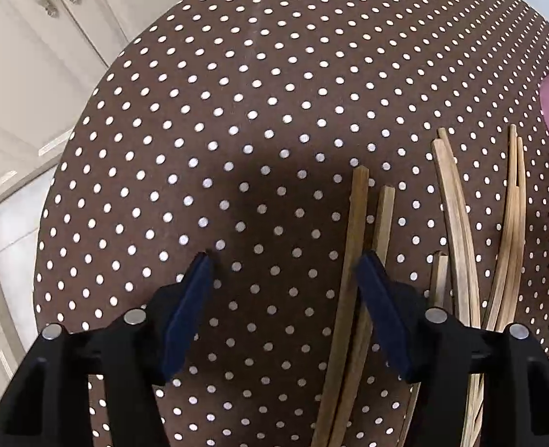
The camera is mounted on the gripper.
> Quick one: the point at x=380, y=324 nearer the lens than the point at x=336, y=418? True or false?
True
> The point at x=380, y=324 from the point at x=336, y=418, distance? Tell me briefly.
~7.0 cm
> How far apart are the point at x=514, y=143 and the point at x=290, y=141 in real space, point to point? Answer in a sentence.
It's about 13.7 cm.
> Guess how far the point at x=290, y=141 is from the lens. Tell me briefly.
About 13.2 cm from the camera.
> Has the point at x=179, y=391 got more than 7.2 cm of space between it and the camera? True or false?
True
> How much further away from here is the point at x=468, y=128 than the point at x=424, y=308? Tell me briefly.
Approximately 5.8 cm.
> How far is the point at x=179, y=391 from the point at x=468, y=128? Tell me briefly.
approx 20.1 cm
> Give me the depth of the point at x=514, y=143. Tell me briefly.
Roughly 13.4 cm from the viewpoint.
